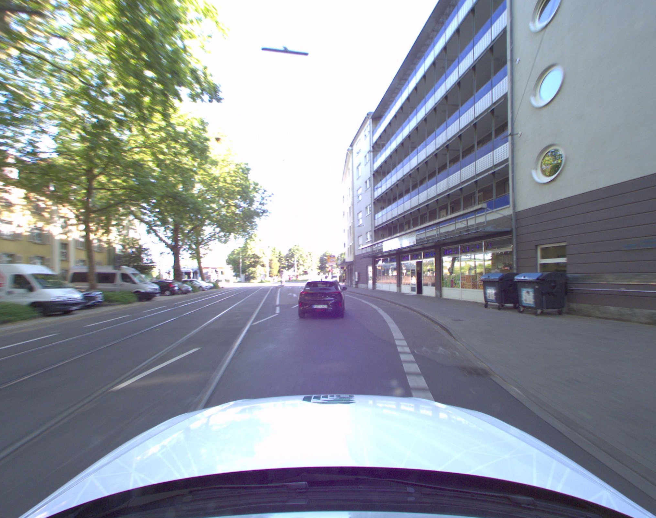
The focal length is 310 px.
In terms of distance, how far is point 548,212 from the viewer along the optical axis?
451 inches

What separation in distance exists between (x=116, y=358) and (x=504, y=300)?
12.5 m

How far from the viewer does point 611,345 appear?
6293 mm

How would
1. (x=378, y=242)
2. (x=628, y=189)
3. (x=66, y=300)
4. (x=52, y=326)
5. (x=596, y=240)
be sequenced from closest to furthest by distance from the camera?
(x=628, y=189) → (x=596, y=240) → (x=52, y=326) → (x=66, y=300) → (x=378, y=242)

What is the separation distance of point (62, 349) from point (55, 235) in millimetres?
34729

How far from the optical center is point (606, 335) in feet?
23.6

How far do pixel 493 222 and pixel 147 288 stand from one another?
22600 millimetres

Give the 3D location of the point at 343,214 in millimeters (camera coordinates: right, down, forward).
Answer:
(2862, -7905, 57311)

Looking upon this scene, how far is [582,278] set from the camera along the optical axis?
10233 millimetres

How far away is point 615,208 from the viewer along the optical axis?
363 inches

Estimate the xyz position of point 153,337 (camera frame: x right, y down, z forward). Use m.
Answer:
(-4.65, 2.07, 8.24)

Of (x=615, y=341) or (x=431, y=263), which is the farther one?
(x=431, y=263)

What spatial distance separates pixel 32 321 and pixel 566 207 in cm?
2044

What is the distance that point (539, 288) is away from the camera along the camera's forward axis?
1031cm

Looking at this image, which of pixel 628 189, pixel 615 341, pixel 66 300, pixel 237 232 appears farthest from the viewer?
pixel 237 232

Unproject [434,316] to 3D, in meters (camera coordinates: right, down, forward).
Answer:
(3.75, 2.01, 11.03)

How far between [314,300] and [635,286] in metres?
9.16

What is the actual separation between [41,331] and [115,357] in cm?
648

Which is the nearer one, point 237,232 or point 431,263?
point 431,263

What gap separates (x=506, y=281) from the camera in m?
12.1

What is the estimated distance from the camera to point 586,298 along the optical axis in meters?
9.95

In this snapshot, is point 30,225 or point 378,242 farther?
point 30,225

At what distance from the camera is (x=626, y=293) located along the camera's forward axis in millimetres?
8846
